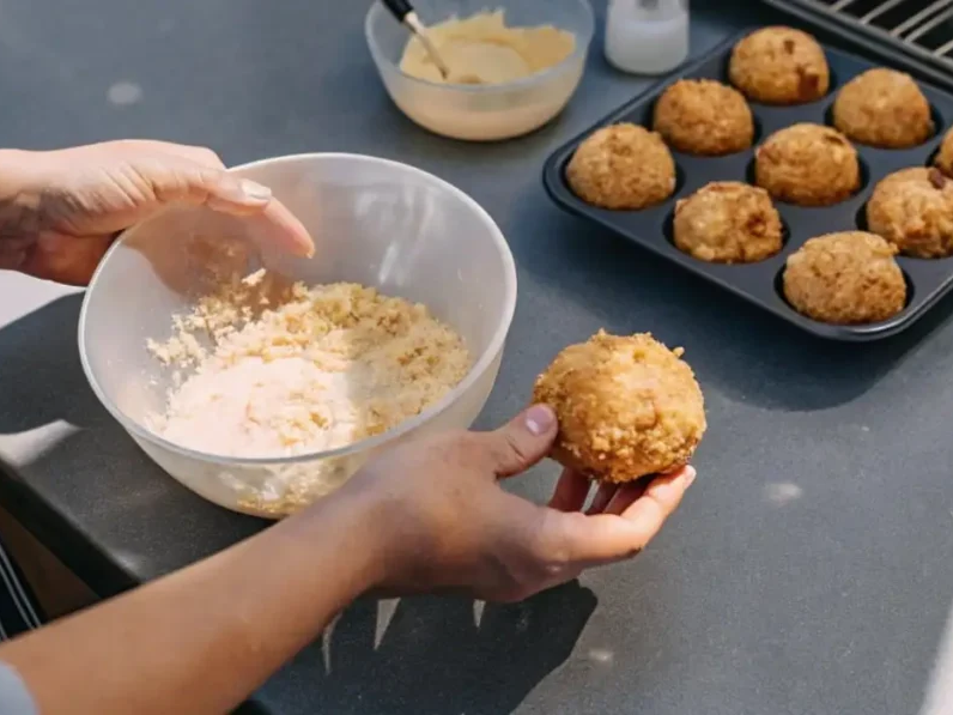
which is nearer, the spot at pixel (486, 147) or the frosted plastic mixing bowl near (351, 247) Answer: frosted plastic mixing bowl near (351, 247)
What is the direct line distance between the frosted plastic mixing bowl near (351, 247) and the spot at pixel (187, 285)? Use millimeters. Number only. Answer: 100
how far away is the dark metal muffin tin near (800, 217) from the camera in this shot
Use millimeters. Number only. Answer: 1022
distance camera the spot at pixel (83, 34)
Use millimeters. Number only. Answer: 1298
